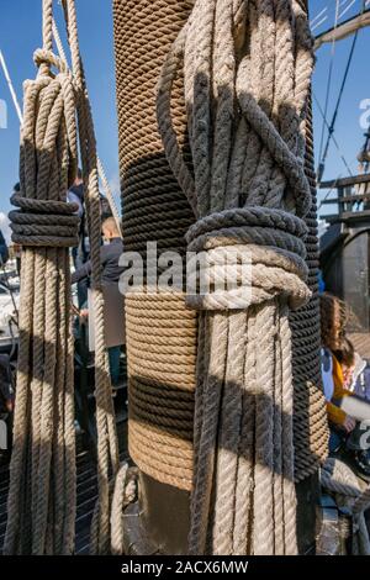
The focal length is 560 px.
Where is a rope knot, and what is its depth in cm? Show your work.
Location: (248, 258)
Edges: (199, 264), (305, 251)
Apparent size = sqrt((305 - 199)**2 + (264 - 251)**2) = 107 px
Real size ~ 21.0 cm
Distance = focal length * real size / apparent size = 560 * 21.0 / 107 = 109.9 cm
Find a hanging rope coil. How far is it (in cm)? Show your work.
Location: (43, 222)
Edges: (9, 216), (77, 228)
Apparent size = sqrt((77 - 9)**2 + (228 - 216)**2) = 69 px
Real size ~ 17.0 cm
Distance = focal length * real size / apparent size = 560 * 17.0 / 69 = 138.0 cm
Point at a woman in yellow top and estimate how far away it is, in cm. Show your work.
Location: (331, 359)
Edges: (329, 294), (339, 426)
Apparent size = sqrt((339 - 329)**2 + (426 - 294)**2) = 132 px
Real size ~ 68.4 cm
Distance = focal length * real size / apparent size = 560 * 68.4 / 132 = 290.2 cm
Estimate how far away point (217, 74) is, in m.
1.16
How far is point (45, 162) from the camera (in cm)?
138.9
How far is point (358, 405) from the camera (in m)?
2.91
